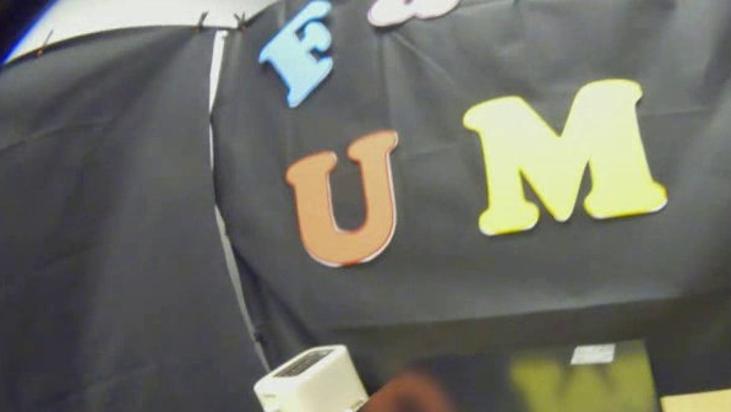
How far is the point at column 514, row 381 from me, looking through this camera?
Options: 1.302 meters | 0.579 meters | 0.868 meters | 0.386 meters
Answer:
0.386 meters
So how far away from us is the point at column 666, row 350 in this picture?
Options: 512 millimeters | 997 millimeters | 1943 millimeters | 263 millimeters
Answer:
512 millimeters
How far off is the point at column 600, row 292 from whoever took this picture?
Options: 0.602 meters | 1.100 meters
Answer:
0.602 meters
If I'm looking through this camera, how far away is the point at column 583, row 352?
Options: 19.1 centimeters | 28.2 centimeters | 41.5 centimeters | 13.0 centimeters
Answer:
41.5 centimeters
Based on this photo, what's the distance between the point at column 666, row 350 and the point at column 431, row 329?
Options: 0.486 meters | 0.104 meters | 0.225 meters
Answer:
0.486 meters
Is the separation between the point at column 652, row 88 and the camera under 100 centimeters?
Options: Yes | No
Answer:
Yes
